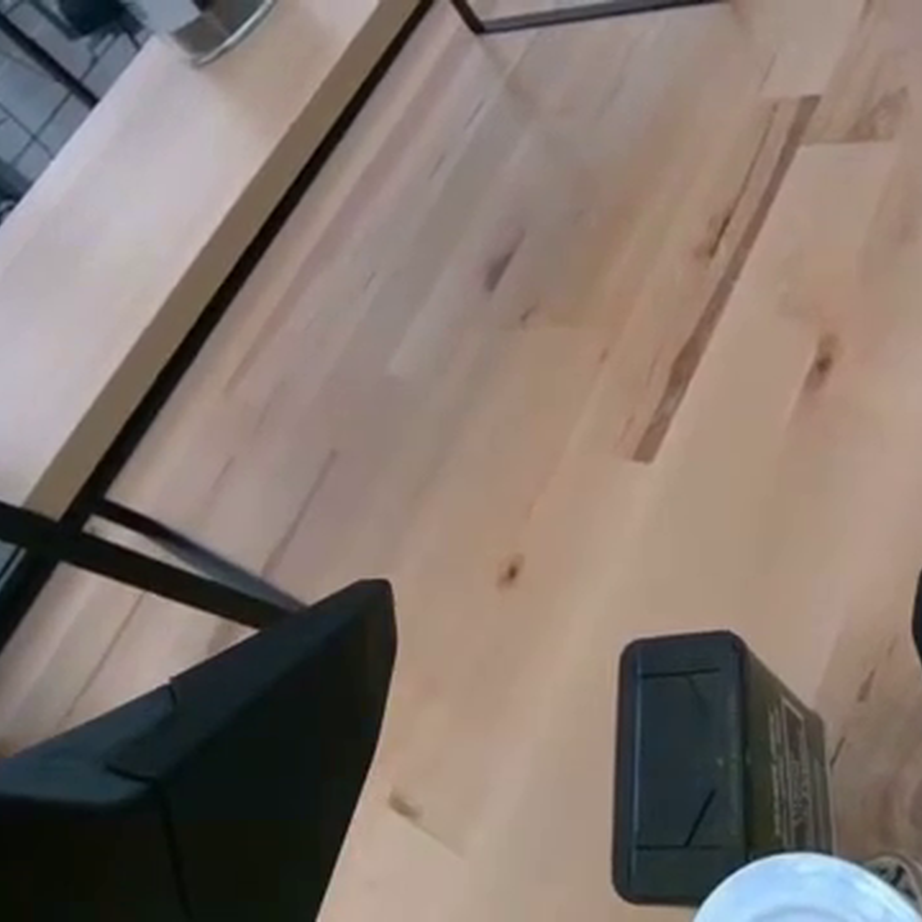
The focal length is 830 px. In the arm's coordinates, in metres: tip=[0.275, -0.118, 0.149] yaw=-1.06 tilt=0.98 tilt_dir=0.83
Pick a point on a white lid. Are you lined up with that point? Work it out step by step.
White lid: at (808, 882)
Going straight down, the gripper lands at: (847, 812)
Error right in the picture ≈ 0.005 m, ignoring height (the point only appears left of the landing spot because of the viewpoint)
Error up in the picture ≈ -0.027 m
Picture right, in the arm's axes = (cos(yaw), sin(yaw)) = (cos(-1.06), sin(-1.06)) = (0.489, -0.872)
Picture up, in the arm's axes = (-sin(yaw), cos(yaw)) = (0.872, 0.489)
Move = error right × picture right + error up × picture up = 0.005 × (0.489, -0.872) + (-0.027) × (0.872, 0.489) = (-0.021, -0.018) m
Goal = tip + move = (0.275, -0.118) + (-0.021, -0.018) = (0.254, -0.136) m
Length of the move = √((-0.021)² + (-0.018)²) = 0.028 m
Lined up (within 0.02 m)? 0.028 ≥ 0.02, so no
